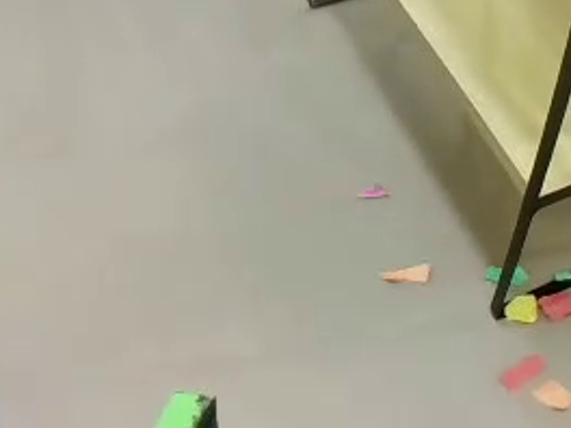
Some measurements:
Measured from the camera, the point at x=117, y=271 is 67.3 centimetres away.
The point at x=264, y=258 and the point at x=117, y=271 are 13.1 centimetres apart.
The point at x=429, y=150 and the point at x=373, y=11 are 19.3 centimetres apart.
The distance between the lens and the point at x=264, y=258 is 64.8 centimetres.
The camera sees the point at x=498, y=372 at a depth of 54.8 centimetres.
